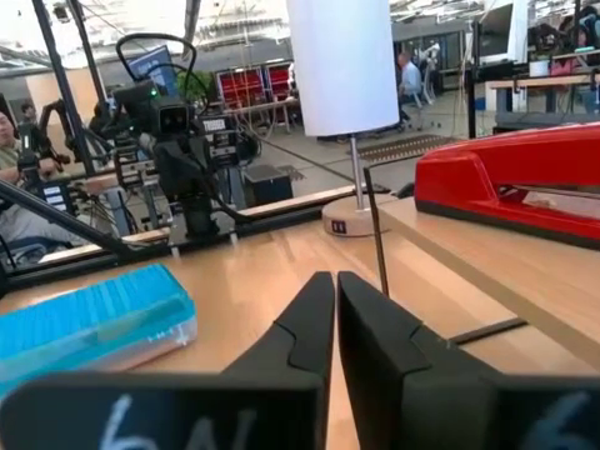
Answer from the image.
Figure out whether the spot at pixel [576, 309] or the spot at pixel [290, 266] is nearer the camera. Answer in a sentence. Answer: Between the spot at pixel [290, 266] and the spot at pixel [576, 309], the one that comes first in depth is the spot at pixel [576, 309].
Determine the distance from the spot at pixel [290, 266] to the spot at pixel [439, 65]. In cm, please. Round it. Answer in a sentence. Answer: The segment joining the spot at pixel [290, 266] and the spot at pixel [439, 65] has a length of 488 centimeters.
I need to know: is the spot at pixel [315, 314] over 14 centimeters from the camera? Yes or no? Answer: no
Depth to the spot at pixel [409, 86], please. In cm, please. Round it. Answer in a sentence. Answer: Seen from the camera, the spot at pixel [409, 86] lies at a depth of 481 centimeters.
Say the depth of the spot at pixel [220, 305]. In cm, please. Round it. Answer in a sentence. Answer: In camera coordinates, the spot at pixel [220, 305] has a depth of 54 centimeters.
